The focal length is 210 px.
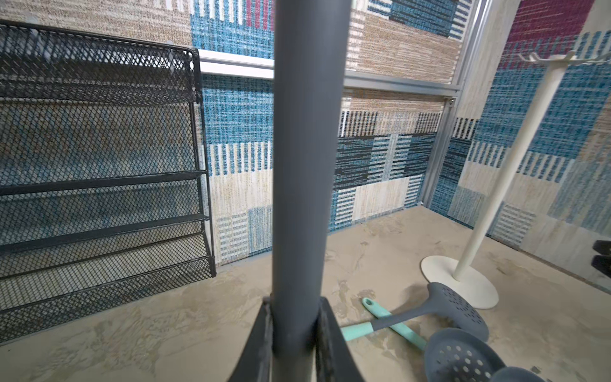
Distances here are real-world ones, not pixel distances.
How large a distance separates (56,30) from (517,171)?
980 mm

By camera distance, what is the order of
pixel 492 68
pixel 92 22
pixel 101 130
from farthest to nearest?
pixel 492 68 → pixel 101 130 → pixel 92 22

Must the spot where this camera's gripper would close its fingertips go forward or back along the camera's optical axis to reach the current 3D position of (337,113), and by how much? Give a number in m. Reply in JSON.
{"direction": "back", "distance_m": 0.042}

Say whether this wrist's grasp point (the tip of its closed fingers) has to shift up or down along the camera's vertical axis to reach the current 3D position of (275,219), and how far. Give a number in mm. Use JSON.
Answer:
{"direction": "up", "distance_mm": 41}

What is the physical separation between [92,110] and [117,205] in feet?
0.466

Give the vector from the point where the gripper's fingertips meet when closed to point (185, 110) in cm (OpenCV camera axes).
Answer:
(-17.7, -16.4, 25.0)

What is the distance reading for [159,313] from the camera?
1.200 feet

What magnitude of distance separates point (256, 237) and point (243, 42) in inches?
15.08

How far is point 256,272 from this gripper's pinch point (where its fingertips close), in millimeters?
394

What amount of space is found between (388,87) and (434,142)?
0.367 meters

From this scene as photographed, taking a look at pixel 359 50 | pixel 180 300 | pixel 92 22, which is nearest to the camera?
pixel 92 22

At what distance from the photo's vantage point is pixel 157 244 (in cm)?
39.4

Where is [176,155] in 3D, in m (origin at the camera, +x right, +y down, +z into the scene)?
(-0.205, -0.049, 0.369)

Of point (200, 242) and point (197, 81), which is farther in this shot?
point (200, 242)

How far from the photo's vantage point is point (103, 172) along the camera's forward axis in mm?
335

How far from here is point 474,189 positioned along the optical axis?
0.708 metres

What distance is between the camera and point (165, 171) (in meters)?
0.373

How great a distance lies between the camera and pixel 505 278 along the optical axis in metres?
0.496

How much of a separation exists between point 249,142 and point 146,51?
0.676 ft

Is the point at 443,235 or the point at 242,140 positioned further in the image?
the point at 443,235

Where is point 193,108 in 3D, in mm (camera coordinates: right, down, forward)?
(-167, -117, 349)

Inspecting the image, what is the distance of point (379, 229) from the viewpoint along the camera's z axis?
64.5 centimetres

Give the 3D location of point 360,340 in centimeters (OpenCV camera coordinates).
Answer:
(10.6, 23.5, 34.7)

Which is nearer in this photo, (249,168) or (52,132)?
(52,132)

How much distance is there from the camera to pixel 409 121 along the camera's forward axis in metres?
0.668

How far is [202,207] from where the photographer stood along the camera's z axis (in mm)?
411

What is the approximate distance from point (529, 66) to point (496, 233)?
0.445 meters
